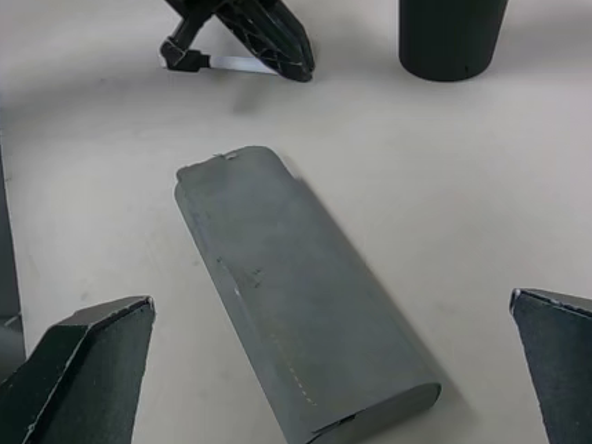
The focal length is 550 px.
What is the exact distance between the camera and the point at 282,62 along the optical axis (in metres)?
0.349

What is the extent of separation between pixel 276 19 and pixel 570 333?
0.293 meters

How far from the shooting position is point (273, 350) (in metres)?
0.203

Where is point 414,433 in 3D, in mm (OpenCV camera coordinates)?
(46, 81, 207)

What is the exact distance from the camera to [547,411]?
91 mm

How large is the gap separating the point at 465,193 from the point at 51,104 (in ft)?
0.930

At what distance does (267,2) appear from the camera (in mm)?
338

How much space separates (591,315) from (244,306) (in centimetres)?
15.3

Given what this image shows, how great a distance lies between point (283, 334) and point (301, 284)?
0.99 inches

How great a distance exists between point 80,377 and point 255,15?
299 mm

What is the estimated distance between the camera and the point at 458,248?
25.9cm

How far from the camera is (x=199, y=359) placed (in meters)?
0.238

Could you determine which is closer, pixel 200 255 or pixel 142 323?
pixel 142 323

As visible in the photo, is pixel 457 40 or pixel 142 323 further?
pixel 457 40

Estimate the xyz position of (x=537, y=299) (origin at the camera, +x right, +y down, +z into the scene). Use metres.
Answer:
(0.042, 0.014, 0.097)

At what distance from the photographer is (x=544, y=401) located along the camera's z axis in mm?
92

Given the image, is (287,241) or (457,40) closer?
(287,241)

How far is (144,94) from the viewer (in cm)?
37.2

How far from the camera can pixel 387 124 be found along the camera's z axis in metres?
0.323

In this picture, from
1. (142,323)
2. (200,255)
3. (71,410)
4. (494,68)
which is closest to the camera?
(71,410)

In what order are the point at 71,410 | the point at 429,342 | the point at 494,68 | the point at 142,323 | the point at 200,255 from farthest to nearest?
1. the point at 494,68
2. the point at 200,255
3. the point at 429,342
4. the point at 142,323
5. the point at 71,410

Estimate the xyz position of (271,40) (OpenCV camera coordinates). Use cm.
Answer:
(-1.5, -11.1, 33.9)

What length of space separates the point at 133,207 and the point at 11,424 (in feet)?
0.842
